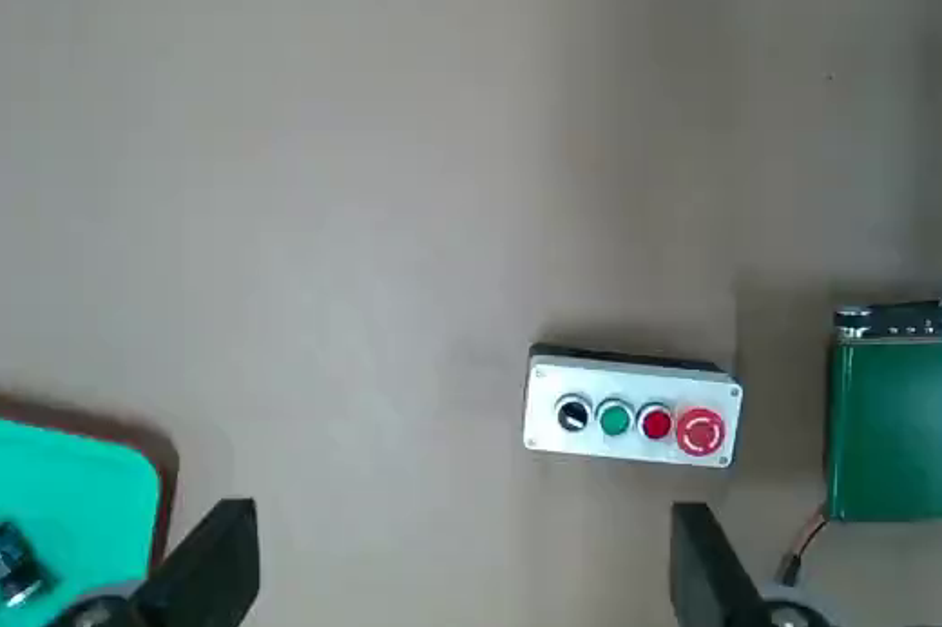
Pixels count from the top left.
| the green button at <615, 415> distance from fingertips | 0.411 m |
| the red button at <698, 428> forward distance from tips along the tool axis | 0.381 m |
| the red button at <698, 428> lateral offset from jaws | Right 0.150 m |
